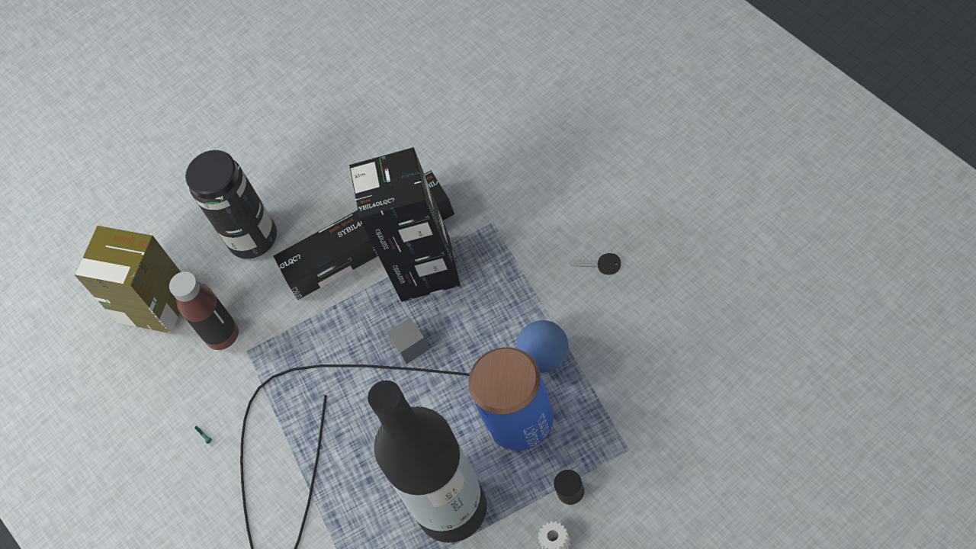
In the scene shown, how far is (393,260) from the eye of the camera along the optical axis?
5.009ft

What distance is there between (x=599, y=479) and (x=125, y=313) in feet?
1.911

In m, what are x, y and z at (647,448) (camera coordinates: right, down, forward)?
(0.168, 0.183, 1.476)

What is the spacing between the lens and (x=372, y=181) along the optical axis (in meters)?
1.460

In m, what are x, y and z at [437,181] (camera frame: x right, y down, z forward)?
(-0.059, -0.108, 1.633)

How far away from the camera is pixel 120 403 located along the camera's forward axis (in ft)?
5.284

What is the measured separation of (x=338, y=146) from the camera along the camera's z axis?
1729 millimetres

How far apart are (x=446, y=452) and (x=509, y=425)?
0.141 metres

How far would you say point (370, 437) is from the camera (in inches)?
60.48

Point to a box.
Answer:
(130,278)

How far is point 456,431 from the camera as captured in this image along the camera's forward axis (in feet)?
4.992

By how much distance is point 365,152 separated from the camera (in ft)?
5.633

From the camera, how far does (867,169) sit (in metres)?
1.587

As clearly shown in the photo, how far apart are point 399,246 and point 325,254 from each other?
0.465ft

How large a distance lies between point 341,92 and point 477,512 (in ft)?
1.967

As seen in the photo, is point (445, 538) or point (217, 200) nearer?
point (445, 538)

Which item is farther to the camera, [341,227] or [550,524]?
[341,227]
